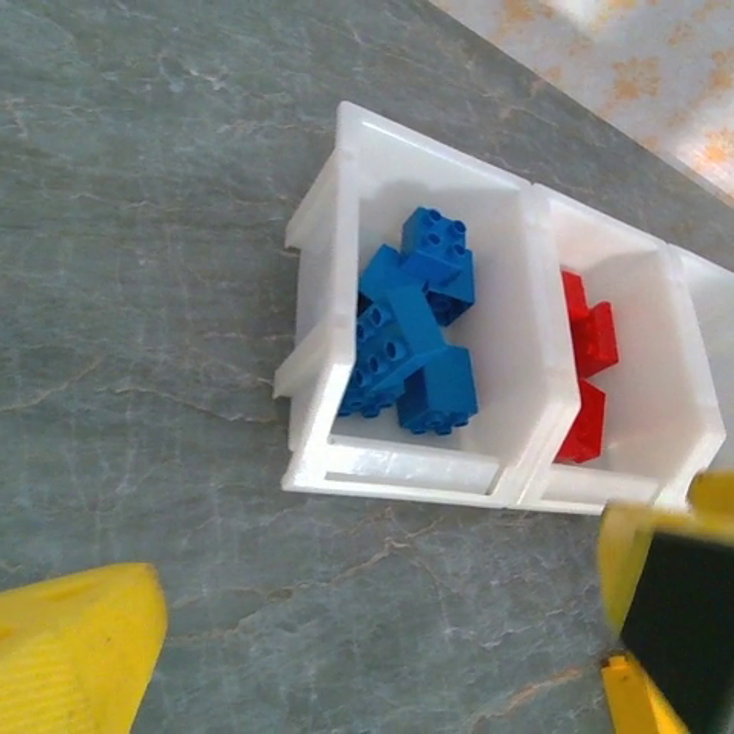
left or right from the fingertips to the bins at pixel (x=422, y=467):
left
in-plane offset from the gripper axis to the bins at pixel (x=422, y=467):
0.6 inches to the left / 3.6 inches down
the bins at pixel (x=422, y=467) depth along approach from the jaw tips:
6.4 inches
